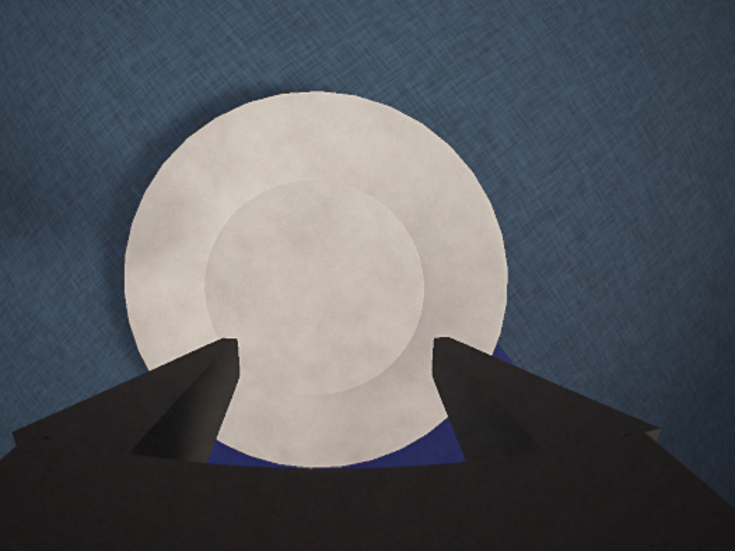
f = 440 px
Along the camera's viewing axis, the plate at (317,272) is 24.0 centimeters out.
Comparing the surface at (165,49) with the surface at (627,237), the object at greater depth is the surface at (627,237).
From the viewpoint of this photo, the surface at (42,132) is 21.4 centimeters away.
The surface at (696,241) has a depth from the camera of 26.4 centimeters.
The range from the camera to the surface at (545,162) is 24.4 centimeters.
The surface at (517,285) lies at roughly 25.6 centimeters from the camera.
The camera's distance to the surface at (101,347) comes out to 24.2 centimeters.
